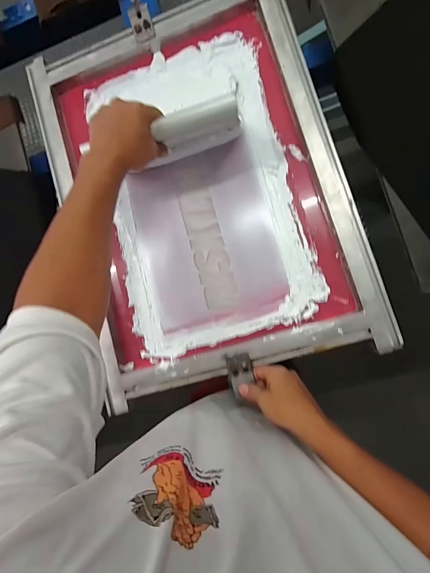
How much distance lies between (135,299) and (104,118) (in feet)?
0.926

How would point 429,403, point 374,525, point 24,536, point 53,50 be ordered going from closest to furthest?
point 24,536 < point 374,525 < point 53,50 < point 429,403

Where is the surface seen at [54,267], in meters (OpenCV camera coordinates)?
(-0.172, -0.020, 0.319)

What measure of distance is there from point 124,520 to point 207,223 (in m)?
0.435

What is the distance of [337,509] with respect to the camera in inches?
11.30

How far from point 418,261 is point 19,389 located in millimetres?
558

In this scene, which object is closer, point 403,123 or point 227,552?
point 227,552

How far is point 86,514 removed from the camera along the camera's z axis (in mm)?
176

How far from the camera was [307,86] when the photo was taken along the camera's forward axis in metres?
0.486

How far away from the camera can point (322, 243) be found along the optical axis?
19.34 inches

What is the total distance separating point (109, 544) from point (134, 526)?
1.8cm

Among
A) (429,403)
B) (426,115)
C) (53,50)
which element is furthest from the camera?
(429,403)

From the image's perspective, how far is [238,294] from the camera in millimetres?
514

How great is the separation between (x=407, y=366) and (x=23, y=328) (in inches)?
69.58

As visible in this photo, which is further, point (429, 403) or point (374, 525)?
point (429, 403)

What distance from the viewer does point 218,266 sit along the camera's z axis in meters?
0.522

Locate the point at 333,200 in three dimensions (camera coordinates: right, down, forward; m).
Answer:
(0.183, -0.133, 0.469)

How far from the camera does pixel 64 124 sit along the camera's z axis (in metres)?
0.577

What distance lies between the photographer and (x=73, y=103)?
1.892 feet

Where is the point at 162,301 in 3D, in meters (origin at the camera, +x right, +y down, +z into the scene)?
(-0.095, 0.027, 0.534)

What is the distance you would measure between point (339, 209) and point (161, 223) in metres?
0.300

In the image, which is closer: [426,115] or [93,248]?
[93,248]

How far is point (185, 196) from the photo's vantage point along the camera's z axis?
21.27 inches
